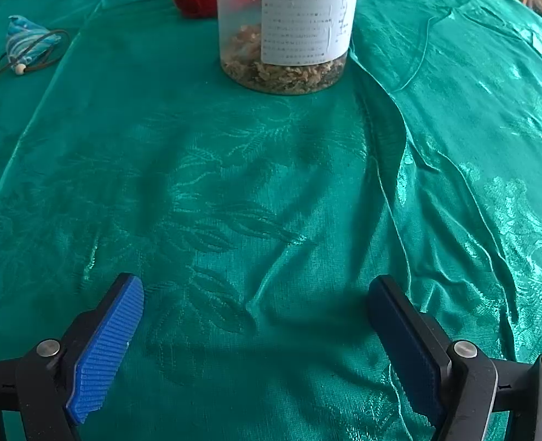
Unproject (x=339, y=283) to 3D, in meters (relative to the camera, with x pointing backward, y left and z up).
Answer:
(-0.125, -0.026, -0.024)

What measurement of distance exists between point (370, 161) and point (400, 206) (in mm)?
28

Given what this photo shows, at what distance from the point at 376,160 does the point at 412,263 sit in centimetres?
5.5

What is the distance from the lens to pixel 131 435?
0.091 meters

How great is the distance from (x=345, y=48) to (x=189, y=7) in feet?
0.464

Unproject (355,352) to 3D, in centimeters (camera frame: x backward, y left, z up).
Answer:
(-11.0, -3.0, -4.7)

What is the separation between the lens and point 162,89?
189 mm

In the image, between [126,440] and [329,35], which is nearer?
[126,440]

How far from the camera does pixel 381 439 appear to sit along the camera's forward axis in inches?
3.65

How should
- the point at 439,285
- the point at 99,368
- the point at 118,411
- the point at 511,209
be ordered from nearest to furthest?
the point at 99,368 → the point at 118,411 → the point at 439,285 → the point at 511,209

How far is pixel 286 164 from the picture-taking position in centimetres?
15.6

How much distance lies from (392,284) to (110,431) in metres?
0.108

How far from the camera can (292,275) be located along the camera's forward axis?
12.6 cm

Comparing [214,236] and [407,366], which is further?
[214,236]

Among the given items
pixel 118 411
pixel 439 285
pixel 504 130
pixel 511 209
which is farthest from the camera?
pixel 504 130

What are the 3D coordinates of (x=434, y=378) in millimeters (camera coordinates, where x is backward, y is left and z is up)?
(-67, -39, -38)

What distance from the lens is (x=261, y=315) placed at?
118 mm

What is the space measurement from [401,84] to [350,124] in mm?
63

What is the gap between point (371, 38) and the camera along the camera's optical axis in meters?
0.231

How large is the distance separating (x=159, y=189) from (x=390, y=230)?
0.103 meters

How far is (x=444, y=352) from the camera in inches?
2.90

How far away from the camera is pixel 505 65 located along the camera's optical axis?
0.234 metres

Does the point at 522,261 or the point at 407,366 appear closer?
the point at 407,366
